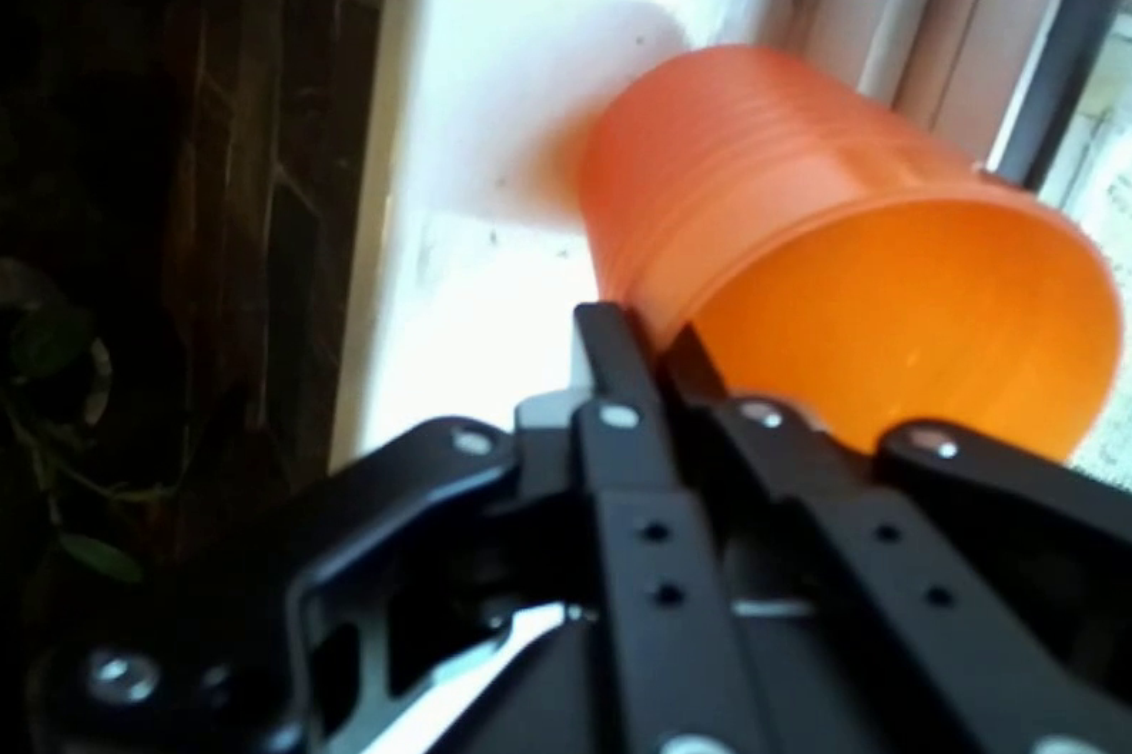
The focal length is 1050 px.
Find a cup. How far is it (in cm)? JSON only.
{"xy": [727, 128], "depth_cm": 17.6}
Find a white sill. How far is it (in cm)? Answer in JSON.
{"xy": [499, 281], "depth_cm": 23.1}
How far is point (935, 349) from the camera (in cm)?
18.8
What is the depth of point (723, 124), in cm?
17.9
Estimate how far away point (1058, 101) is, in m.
0.214
